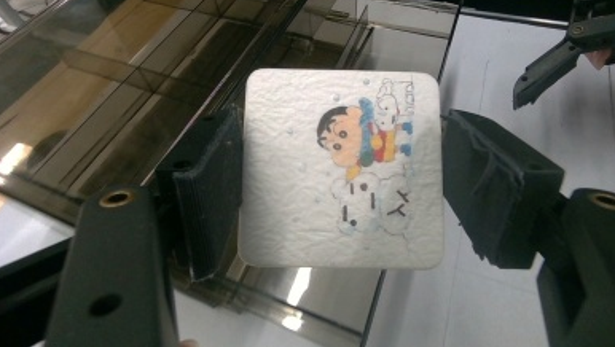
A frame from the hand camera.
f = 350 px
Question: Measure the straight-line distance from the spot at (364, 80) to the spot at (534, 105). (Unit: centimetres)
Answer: 23.9

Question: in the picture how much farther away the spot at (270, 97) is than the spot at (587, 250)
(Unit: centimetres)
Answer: 3.6

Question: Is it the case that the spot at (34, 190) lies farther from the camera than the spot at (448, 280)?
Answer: No.

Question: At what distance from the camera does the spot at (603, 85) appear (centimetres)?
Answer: 26.7

